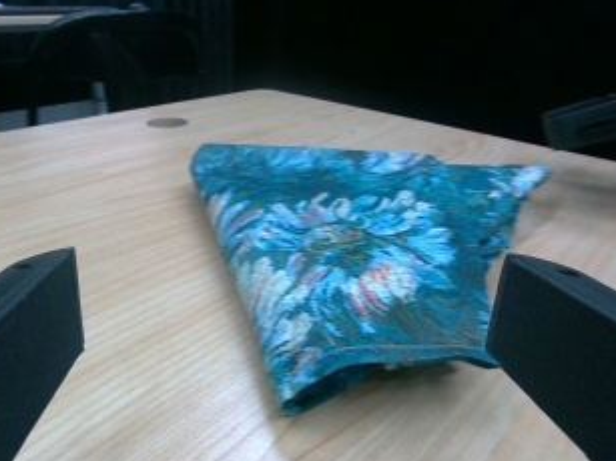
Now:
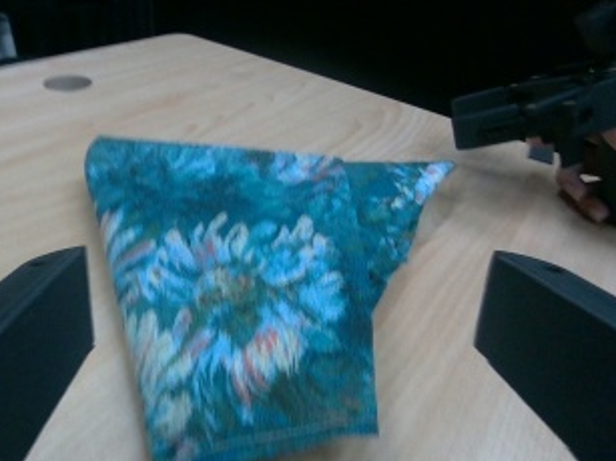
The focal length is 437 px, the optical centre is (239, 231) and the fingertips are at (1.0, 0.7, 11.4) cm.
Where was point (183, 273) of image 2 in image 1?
[292, 230]
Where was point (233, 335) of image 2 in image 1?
[347, 268]
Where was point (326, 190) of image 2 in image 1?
[423, 172]
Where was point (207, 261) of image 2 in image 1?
[314, 222]
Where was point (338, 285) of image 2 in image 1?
[446, 236]
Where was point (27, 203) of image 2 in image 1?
[138, 200]
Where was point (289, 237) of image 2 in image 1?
[391, 204]
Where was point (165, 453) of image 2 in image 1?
[285, 363]
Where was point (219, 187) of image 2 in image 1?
[317, 176]
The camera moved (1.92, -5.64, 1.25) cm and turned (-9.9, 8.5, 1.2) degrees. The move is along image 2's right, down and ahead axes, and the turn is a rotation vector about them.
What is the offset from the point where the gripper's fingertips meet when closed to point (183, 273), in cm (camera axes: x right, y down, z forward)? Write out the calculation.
In image 1: (292, 230)
Lens distortion: small
Corrected for the turn = (292, 230) rotated by (9.9, -8.5, -1.2) degrees = (226, 153)
Disparity in y = 153 - 273 = -120 px
Pixels from centre = 153 - 231 = -78 px
Depth = (focal length · move down - pixels from centre · move ahead) / disparity = (437 · (-5.64) - (-78) · 1.25) / (-120) = (-2464.68 - (-97.5)) / (-120) = -2367.18 / (-120) = 19.7 cm
Right of the camera = (x - centre x) · depth / focal length = (183 - 239) · 19.7 / 437 = -2.5 cm
Down from the camera = (y - centre y) · depth / focal length = (273 - 231) · 19.7 / 437 = 1.9 cm
Offset = (right, down, depth) - fingertips = (-2.5, 1.9, 19.7) - (1.0, 0.7, 11.4) = (-3.5, 1.2, 8.3) cm
Between the fingers? no
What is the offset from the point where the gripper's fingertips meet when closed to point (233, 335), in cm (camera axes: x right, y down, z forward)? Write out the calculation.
In image 1: (347, 268)
Lens distortion: small
Corrected for the turn = (347, 268) rotated by (9.9, -8.5, -1.2) degrees = (280, 191)
Disparity in y = 191 - 335 = -144 px
Pixels from centre = 191 - 231 = -40 px
Depth = (focal length · move down - pixels from centre · move ahead) / disparity = (437 · (-5.64) - (-40) · 1.25) / (-144) = (-2464.68 - (-50)) / (-144) = -2414.68 / (-144) = 16.8 cm
Right of the camera = (x - centre x) · depth / focal length = (233 - 239) · 16.8 / 437 = -0.2 cm
Down from the camera = (y - centre y) · depth / focal length = (335 - 231) · 16.8 / 437 = 4.0 cm
Offset = (right, down, depth) - fingertips = (-0.2, 4.0, 16.8) - (1.0, 0.7, 11.4) = (-1.2, 3.3, 5.4) cm
Between the fingers? no
